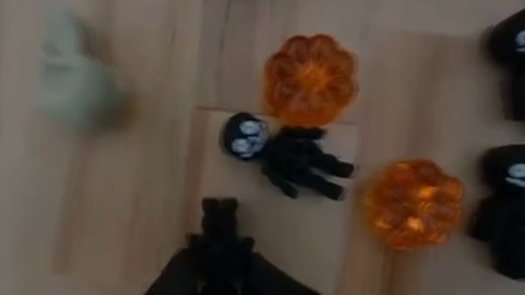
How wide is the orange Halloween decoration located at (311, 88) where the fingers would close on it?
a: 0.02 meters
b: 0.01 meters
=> a
